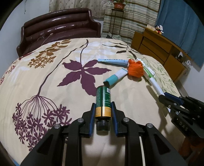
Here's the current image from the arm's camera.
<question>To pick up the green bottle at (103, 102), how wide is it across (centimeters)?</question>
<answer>2.2 cm</answer>
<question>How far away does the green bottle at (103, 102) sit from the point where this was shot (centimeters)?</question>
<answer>10.9 cm</answer>
